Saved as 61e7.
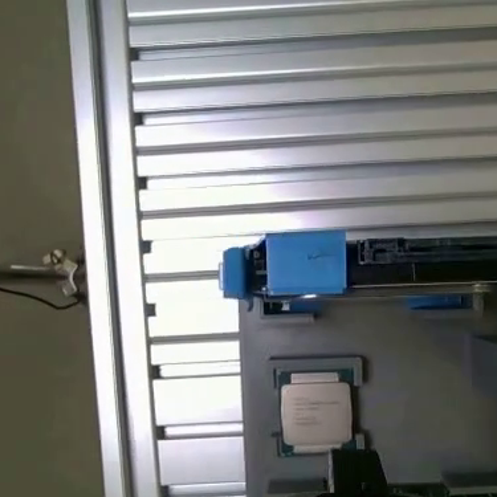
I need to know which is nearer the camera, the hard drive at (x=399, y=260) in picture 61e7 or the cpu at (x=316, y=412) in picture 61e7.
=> The hard drive.
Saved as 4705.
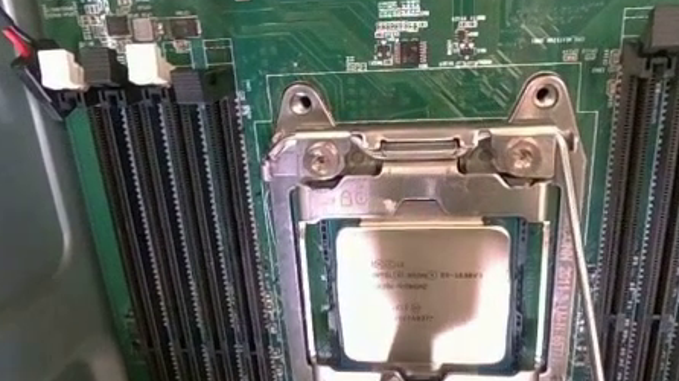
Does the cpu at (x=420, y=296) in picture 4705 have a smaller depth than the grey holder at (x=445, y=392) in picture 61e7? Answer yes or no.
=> Yes.
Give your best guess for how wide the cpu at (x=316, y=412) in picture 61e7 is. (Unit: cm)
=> 4.2 centimeters.
